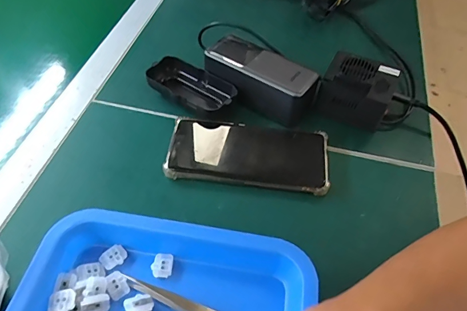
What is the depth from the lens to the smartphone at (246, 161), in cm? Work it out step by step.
Edges: (168, 147), (328, 164)
Actual size parallel to the image plane ≈ 17.3 cm
Apparent size = sqrt((328 - 168)^2 + (164 - 147)^2) = 161 px
Focal length ≈ 380 px
Depth = focal length * actual size / apparent size = 380 * 17.3 / 161 = 40.8 cm
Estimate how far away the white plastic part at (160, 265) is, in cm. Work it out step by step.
Edges: (162, 253), (162, 278)
Actual size parallel to the image plane ≈ 2.2 cm
Apparent size = 278 - 253 = 25 px
Depth = focal length * actual size / apparent size = 380 * 2.2 / 25 = 33.4 cm
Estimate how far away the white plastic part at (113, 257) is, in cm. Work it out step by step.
Edges: (102, 265), (124, 248)
Actual size parallel to the image plane ≈ 2.4 cm
Apparent size = sqrt((124 - 102)^2 + (265 - 248)^2) = 28 px
Depth = focal length * actual size / apparent size = 380 * 2.4 / 28 = 32.6 cm
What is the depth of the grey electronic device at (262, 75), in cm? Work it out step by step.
Edges: (204, 51), (312, 102)
Actual size parallel to the image plane ≈ 14.3 cm
Apparent size = sqrt((312 - 204)^2 + (102 - 51)^2) = 119 px
Depth = focal length * actual size / apparent size = 380 * 14.3 / 119 = 45.7 cm
